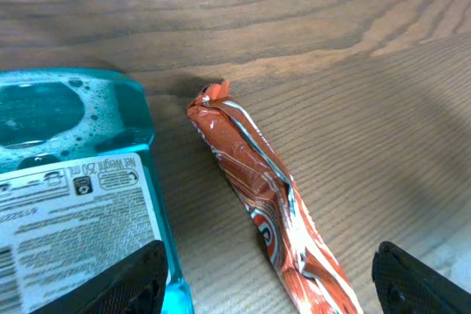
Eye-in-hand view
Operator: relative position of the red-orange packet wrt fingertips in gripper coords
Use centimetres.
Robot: 2.1 centimeters right; 3.9 centimeters down; 2.9 centimeters forward
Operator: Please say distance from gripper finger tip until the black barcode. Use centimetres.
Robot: ~8.2 centimeters
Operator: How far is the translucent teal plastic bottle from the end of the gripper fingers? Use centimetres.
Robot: ~9.0 centimeters
